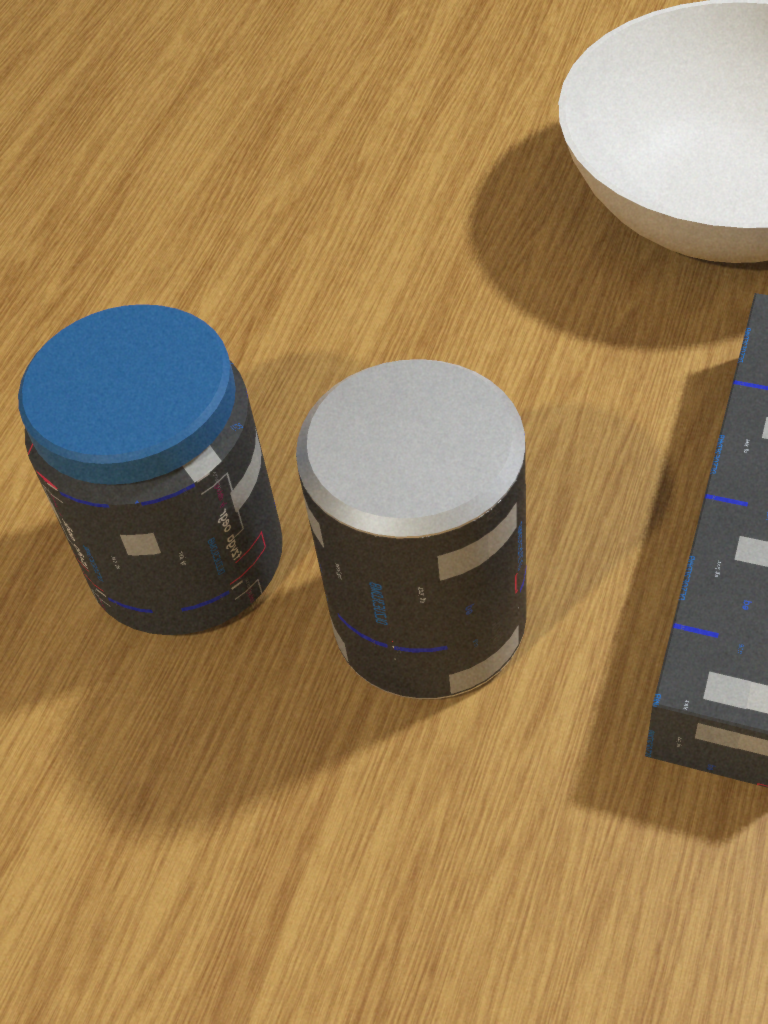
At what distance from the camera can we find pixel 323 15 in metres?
0.77

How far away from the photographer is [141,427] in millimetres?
446

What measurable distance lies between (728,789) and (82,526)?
242mm

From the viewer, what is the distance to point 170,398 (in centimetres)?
45.2

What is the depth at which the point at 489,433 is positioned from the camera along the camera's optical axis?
43.0cm

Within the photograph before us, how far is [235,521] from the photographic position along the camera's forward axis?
48.6cm

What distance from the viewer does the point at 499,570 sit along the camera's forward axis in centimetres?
44.8

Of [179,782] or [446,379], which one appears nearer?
[446,379]

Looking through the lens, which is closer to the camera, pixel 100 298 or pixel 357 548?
pixel 357 548

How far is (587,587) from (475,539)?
0.11m

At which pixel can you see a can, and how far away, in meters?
(419, 524), 0.413 meters

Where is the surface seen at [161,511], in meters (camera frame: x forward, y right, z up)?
(0.458, -0.075, 0.000)

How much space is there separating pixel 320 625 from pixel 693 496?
159mm

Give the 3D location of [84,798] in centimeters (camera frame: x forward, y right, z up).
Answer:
(48.7, -10.8, -10.3)

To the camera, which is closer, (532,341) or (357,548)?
(357,548)

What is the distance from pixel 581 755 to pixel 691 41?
371mm

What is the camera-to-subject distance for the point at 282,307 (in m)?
0.63

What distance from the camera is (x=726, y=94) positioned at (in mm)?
666
